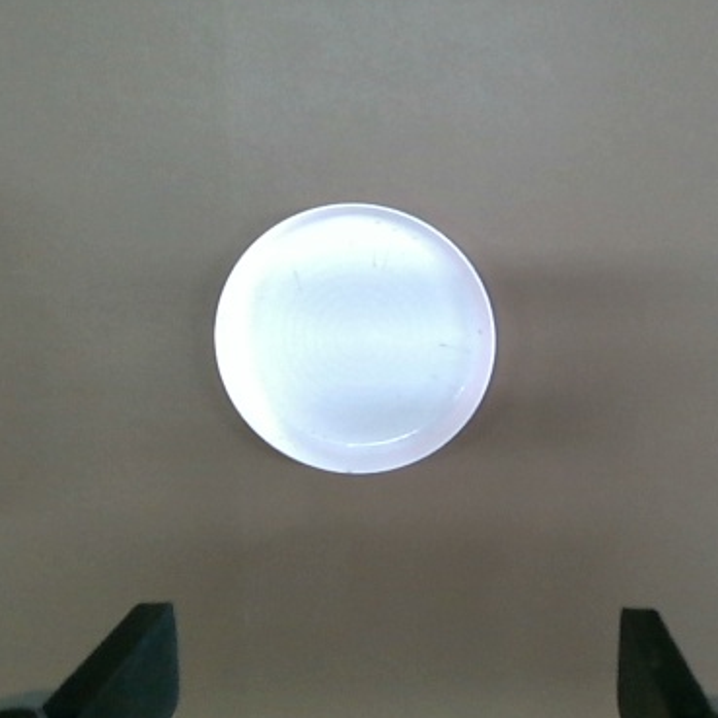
the plate broader than 30 cm
Answer yes or no. No.
Estimate depth: the plate. [cm] 51.4 cm.
